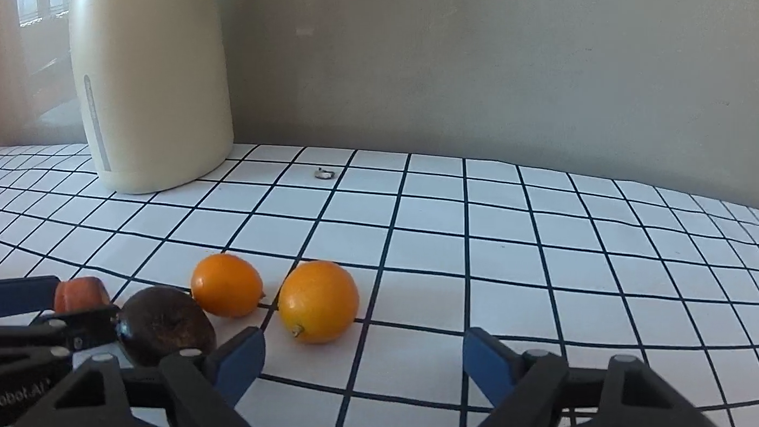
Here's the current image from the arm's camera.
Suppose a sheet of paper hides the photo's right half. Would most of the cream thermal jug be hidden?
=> No.
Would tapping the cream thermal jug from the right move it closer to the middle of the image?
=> No.
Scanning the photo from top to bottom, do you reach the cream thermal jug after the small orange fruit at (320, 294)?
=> No.
